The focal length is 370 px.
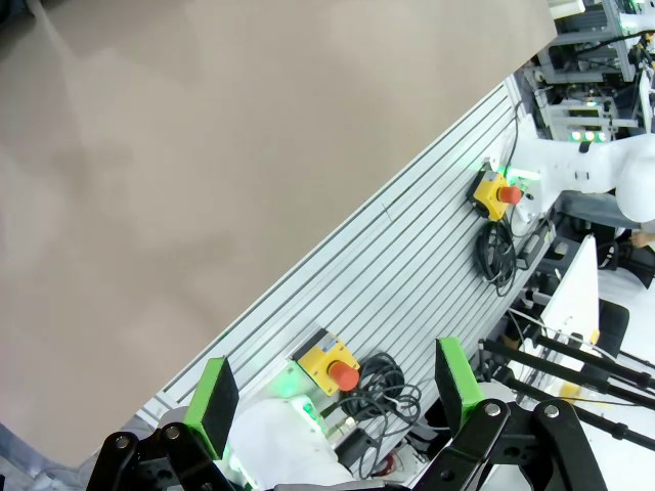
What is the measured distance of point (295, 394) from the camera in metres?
0.60

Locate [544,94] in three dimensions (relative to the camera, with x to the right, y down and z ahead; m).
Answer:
(1.578, -1.154, 2.241)

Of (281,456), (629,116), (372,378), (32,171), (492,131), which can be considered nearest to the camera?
(32,171)

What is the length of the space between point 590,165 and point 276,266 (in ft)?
2.19

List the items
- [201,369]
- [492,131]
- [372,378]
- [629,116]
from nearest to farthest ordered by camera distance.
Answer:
[201,369]
[372,378]
[492,131]
[629,116]

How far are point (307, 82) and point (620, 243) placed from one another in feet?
9.50

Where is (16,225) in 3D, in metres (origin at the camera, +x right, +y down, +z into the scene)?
(-0.277, -0.023, 0.244)

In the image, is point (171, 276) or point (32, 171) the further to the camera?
point (171, 276)

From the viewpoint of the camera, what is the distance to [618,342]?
1.29m

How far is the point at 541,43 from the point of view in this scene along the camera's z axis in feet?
2.00

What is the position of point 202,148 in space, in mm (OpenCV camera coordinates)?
(-121, -97, 327)

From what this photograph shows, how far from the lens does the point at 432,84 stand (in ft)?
1.52

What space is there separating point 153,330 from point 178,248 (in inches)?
3.47

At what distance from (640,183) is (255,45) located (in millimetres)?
683

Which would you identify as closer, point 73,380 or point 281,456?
point 73,380

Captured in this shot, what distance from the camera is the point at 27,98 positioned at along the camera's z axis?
22.5 centimetres

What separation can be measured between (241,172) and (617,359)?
7.919 feet

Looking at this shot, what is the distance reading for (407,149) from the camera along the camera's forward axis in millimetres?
461

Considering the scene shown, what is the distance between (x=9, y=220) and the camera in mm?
239

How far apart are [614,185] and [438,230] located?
1.317 ft

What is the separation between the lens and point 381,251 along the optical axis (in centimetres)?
65.8

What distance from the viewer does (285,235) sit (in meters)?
0.39

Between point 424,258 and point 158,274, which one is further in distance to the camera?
point 424,258
